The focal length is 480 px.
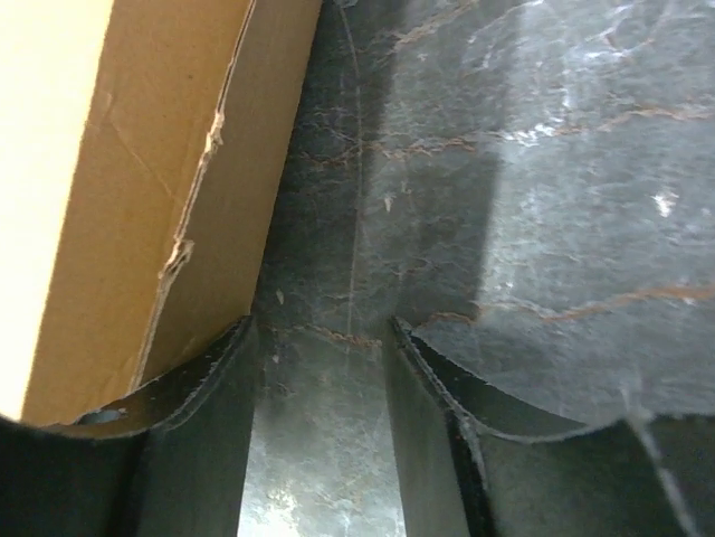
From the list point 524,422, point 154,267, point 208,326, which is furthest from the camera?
point 208,326

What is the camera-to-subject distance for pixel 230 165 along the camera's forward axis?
0.125 m

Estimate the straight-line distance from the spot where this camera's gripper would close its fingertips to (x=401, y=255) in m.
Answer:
0.033

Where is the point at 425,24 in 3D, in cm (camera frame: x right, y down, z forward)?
(2.0, -7.3, 14.5)

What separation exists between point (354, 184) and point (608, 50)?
7.8 centimetres

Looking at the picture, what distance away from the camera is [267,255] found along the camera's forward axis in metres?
0.186

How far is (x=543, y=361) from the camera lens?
0.129 m

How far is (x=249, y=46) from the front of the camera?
12.2cm

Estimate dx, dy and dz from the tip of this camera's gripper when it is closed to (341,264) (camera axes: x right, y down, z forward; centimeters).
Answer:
(0.6, -1.9, 1.7)

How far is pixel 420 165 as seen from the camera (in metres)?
0.148

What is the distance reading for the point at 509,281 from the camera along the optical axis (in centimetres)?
13.3

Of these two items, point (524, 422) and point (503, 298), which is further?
point (503, 298)

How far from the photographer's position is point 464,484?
0.207 feet

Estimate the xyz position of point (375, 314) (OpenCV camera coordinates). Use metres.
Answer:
(0.006, 0.015, 0.158)

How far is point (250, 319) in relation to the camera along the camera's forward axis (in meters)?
0.139

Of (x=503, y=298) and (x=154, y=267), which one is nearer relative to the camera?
(x=154, y=267)

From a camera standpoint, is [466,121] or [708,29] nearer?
[708,29]

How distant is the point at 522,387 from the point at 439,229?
4.9 cm

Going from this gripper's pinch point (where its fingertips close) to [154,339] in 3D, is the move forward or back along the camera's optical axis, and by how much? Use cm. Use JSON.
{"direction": "back", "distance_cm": 4.1}

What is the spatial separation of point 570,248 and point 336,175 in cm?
7.8

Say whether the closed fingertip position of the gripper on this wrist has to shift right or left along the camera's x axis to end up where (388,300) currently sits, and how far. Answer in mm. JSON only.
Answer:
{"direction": "right", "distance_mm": 21}

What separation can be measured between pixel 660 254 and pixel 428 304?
0.197 ft

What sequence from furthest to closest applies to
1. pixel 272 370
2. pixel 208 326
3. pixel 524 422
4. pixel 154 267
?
pixel 272 370 → pixel 208 326 → pixel 154 267 → pixel 524 422

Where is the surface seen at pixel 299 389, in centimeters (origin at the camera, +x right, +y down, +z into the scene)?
(-2.2, 4.5, 17.8)

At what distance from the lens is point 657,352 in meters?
0.115

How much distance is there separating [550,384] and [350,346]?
64mm

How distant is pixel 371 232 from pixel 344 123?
3.8cm
